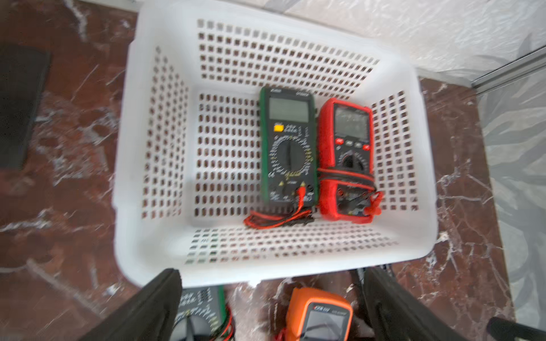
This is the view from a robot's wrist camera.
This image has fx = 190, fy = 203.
**Question:** How far apart are the basket located at (275, 265) and the red multimeter located at (347, 159) in real space, point to point, in inches?
**Answer:** 6.8

**Question:** How far apart are point (228, 15) and the green multimeter located at (288, 147) in real space, point to point, in inches?
**Answer:** 6.5

**Question:** How far apart are point (339, 193) and point (148, 294) in real space, point to point, in inches?
**Answer:** 9.3

**Question:** How far apart are point (307, 32) and point (154, 282) in real space, point to point, in inches?
**Answer:** 10.8

**Question:** How far apart are point (78, 79) and point (449, 240) in real space, point to point, in inches?
**Answer:** 26.6

**Question:** Camera-to-basket located at (275, 265) range, in inches?
**Answer:** 7.1

**Question:** Which is closer to the camera if you compare point (154, 282) and the green multimeter located at (288, 147)?
**Answer:** point (154, 282)

**Question:** Find the depth of point (449, 240). Give it in inches.
**Answer:** 15.2

